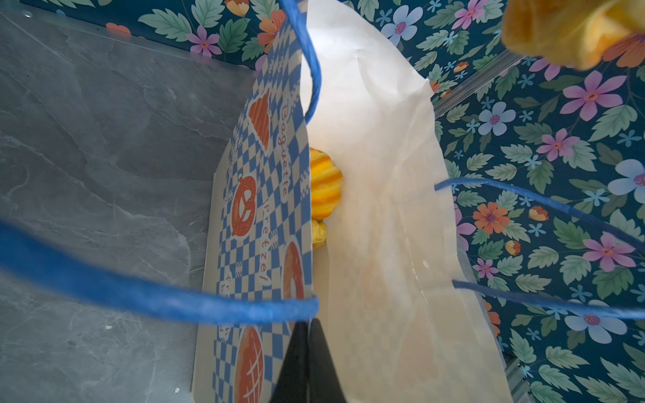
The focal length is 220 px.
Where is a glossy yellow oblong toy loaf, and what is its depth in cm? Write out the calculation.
Pixel: (326, 174)
Edges: (326, 154), (327, 216)
Size in the image = sqrt((327 - 326)^2 + (216 - 154)^2) = 62 px
Physical size ≈ 7.8 cm
Distance from the camera = focal length * physical size / size in the image = 220 * 7.8 / 62 = 27.7 cm
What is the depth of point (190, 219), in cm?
32.8
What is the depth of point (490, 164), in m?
0.65
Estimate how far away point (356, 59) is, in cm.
21.4
